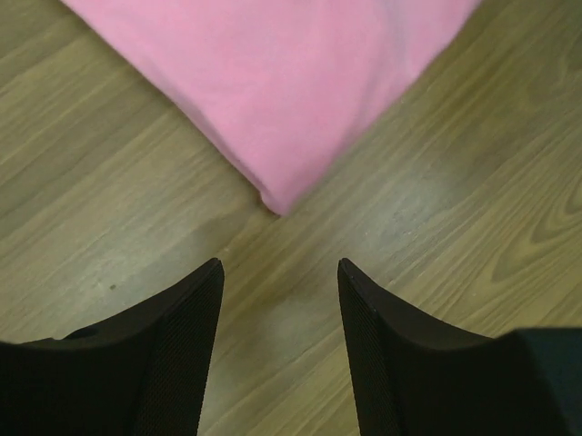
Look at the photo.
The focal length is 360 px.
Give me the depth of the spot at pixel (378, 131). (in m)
0.204

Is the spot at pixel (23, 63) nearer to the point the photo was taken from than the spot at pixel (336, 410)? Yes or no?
Yes.

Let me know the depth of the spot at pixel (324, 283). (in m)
0.204

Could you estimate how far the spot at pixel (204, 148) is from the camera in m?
0.189

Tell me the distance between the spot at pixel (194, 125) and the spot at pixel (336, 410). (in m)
0.182

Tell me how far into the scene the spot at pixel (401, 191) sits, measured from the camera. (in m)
0.208

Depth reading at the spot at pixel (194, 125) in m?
0.187

